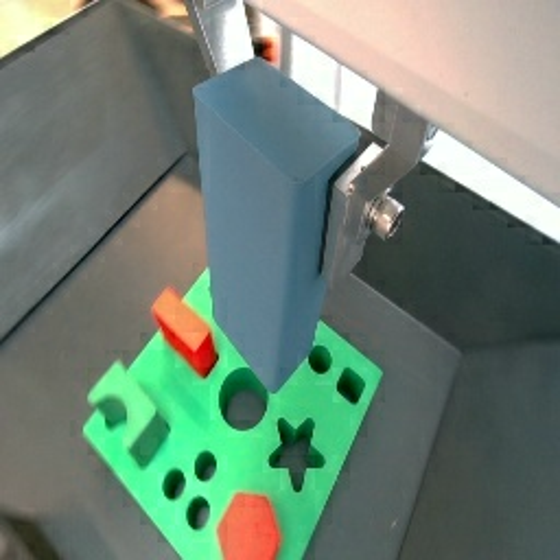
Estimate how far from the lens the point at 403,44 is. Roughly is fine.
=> Estimated at 3 in.
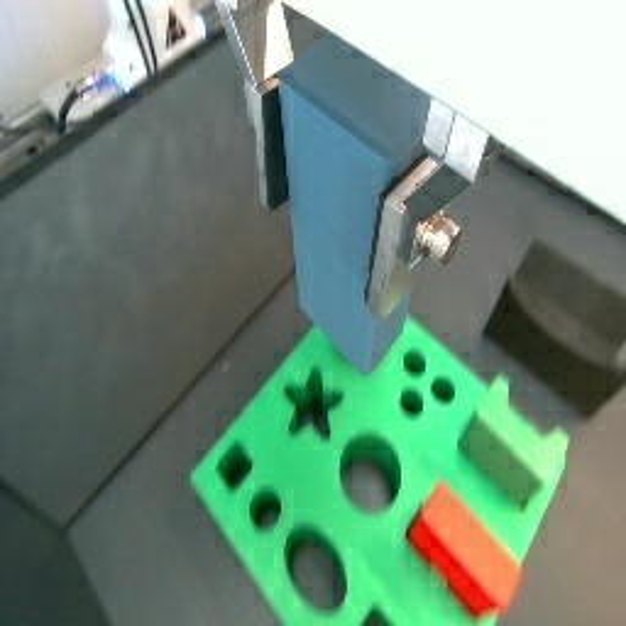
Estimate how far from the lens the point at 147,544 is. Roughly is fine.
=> Estimated at 14 in.
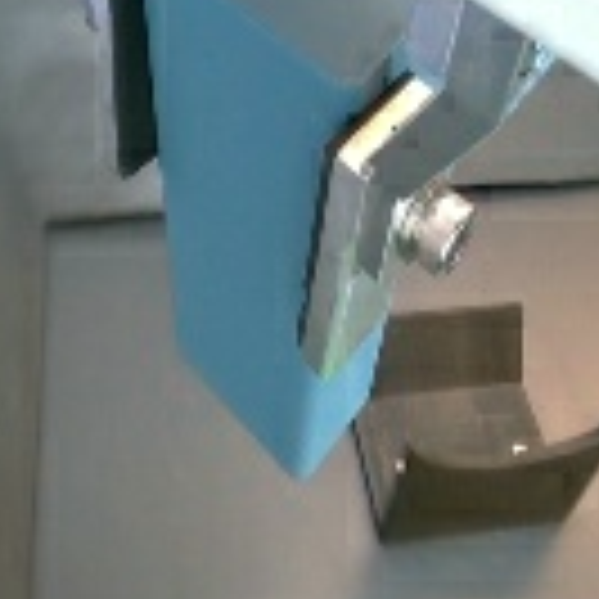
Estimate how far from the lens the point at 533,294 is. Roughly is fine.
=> Estimated at 22 in.
